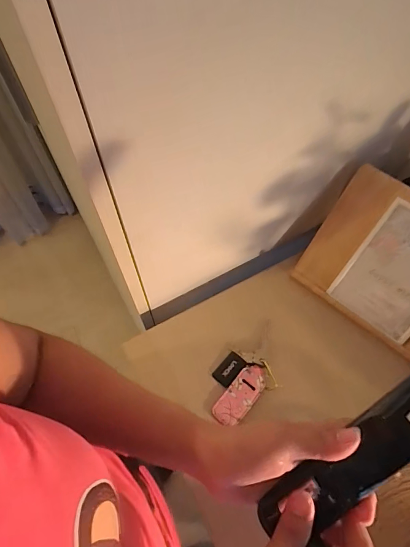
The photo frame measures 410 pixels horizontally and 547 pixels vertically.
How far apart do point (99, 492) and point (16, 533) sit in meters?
0.053

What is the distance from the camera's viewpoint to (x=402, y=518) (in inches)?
17.78

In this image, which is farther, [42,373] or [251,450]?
[42,373]

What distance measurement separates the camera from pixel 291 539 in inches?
9.55

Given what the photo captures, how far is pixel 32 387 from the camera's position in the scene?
0.313 meters

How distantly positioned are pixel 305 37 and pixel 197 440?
0.427 meters

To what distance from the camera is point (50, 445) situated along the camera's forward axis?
8.59 inches

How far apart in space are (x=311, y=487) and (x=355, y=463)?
0.035 meters

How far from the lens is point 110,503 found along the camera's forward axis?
221 mm

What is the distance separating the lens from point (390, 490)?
47.0cm

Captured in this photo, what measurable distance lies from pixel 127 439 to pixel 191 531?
0.906m

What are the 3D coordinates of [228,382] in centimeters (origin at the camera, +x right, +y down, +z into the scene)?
(3.3, 15.9, 52.3)

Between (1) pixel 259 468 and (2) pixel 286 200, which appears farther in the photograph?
(2) pixel 286 200

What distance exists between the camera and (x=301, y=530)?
0.244 metres

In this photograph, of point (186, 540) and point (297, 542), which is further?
point (186, 540)

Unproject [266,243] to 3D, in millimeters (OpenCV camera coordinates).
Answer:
(108, -52, 627)

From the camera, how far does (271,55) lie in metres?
0.410

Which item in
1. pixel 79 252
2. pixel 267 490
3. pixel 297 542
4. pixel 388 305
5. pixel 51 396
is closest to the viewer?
pixel 297 542

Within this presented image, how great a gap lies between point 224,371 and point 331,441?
0.290 meters

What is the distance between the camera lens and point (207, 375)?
531 mm

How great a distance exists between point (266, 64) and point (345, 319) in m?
0.371

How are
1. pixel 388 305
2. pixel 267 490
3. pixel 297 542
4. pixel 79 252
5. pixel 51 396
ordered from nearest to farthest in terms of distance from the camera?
pixel 297 542, pixel 267 490, pixel 51 396, pixel 79 252, pixel 388 305

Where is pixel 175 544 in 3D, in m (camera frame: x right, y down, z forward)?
(-0.032, 0.290, 0.384)
